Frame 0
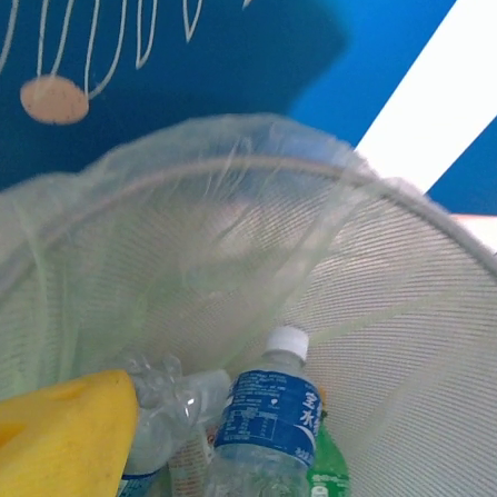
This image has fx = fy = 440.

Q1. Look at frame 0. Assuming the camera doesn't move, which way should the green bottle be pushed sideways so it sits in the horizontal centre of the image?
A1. left

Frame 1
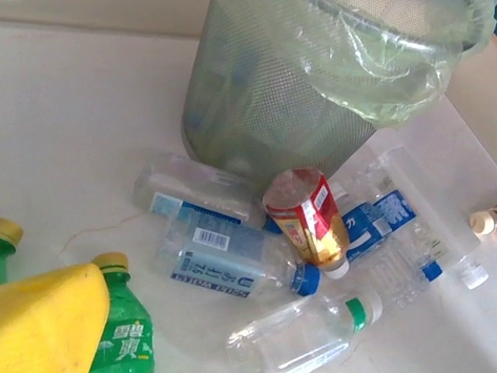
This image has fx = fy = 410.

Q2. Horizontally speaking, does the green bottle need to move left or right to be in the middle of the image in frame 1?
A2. right

